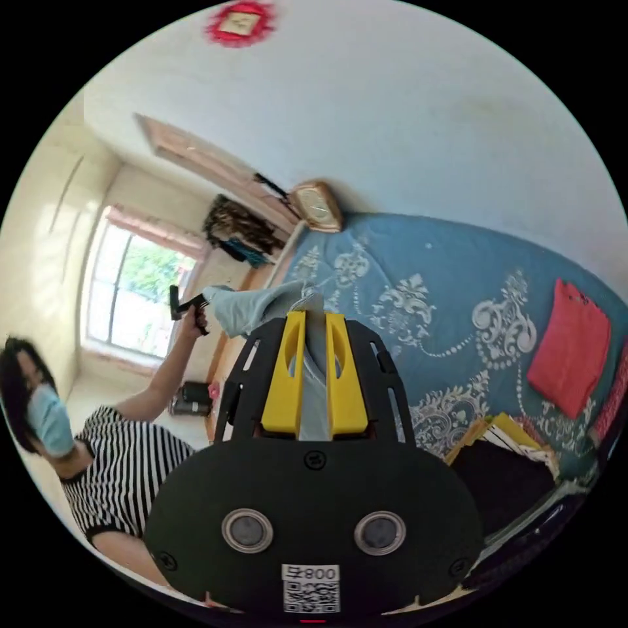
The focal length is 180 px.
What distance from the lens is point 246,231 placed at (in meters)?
2.292

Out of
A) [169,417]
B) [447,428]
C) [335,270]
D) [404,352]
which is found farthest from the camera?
[169,417]

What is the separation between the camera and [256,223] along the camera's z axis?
92.12 inches

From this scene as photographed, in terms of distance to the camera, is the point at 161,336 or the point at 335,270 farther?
the point at 161,336

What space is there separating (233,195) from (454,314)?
102.09 inches

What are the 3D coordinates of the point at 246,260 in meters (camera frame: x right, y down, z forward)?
(-1.246, -1.110, 3.076)

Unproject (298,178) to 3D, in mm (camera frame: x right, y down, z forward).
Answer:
(-113, -934, 979)

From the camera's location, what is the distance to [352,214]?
1147 millimetres

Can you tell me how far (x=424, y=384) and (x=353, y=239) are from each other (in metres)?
0.918

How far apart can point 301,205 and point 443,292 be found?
110.5 cm

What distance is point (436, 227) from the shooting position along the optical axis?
2.364 feet

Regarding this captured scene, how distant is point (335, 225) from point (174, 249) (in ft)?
9.975

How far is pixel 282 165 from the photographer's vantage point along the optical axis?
89.1 centimetres

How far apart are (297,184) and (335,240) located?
1.595ft

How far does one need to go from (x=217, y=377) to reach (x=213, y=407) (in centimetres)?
72.3

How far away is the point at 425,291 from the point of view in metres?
0.706

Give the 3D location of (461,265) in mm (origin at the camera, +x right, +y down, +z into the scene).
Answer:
(616, -241, 613)

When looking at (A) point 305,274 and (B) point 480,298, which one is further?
(A) point 305,274

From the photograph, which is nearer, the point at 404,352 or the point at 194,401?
the point at 404,352

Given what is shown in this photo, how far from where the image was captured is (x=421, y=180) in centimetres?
57.1

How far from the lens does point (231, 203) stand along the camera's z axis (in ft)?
6.818

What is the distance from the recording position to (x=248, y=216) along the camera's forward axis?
2.245 m

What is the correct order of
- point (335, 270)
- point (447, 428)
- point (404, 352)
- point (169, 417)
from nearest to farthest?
point (447, 428)
point (404, 352)
point (335, 270)
point (169, 417)
